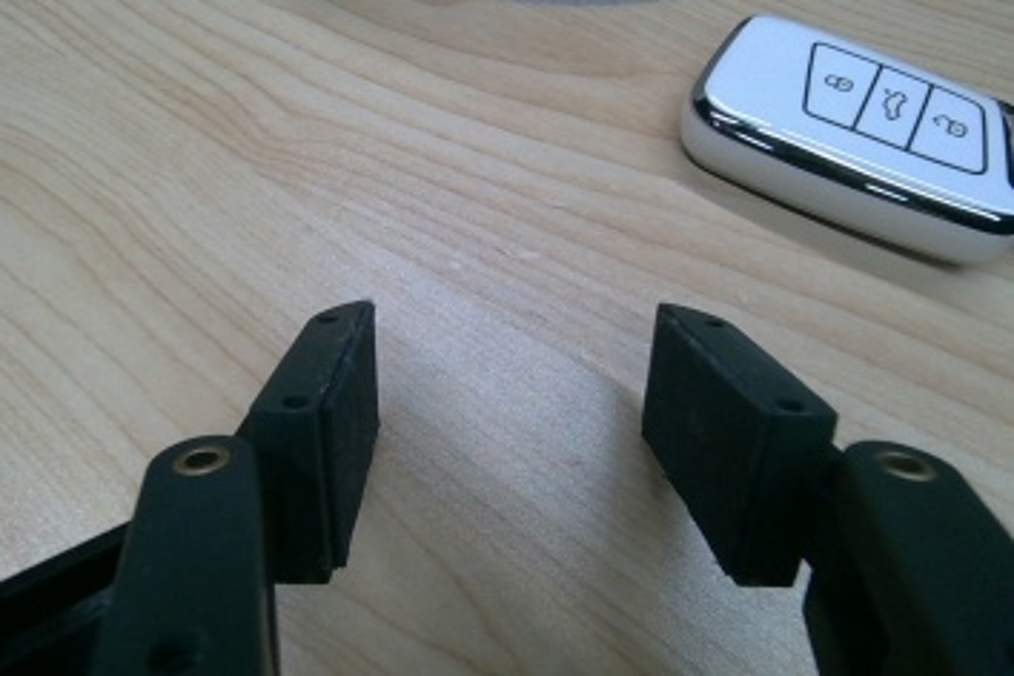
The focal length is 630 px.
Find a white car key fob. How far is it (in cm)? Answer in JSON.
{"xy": [832, 127], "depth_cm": 12.1}
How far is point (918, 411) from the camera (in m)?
0.111
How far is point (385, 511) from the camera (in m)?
0.102
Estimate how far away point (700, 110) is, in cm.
12.9
